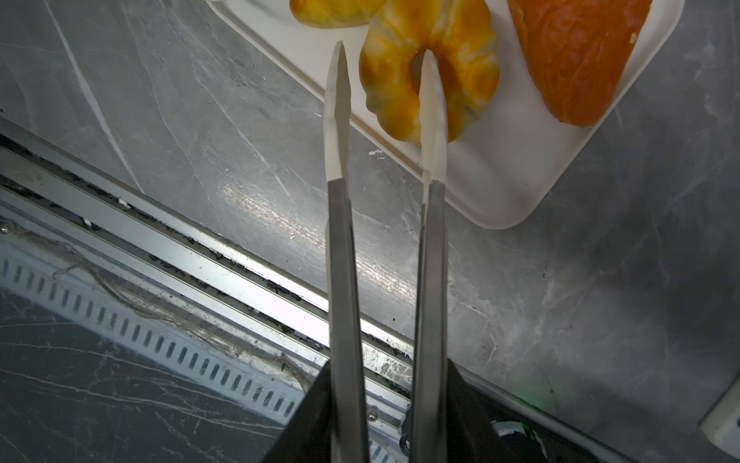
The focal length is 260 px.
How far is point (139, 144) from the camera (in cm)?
21.5
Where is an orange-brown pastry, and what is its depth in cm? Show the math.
Position in the image: (445, 26)
Opposite edges: (359, 72), (499, 72)
Size in pixels = 499 - 359 = 140 px
Actual size: about 8.4 cm
Distance from the camera = focal length * actual size / size in pixels = 260 * 8.4 / 140 = 15.6 cm
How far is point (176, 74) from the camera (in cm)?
20.6
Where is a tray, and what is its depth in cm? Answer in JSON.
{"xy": [510, 158], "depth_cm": 21.5}
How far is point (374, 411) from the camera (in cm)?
25.0
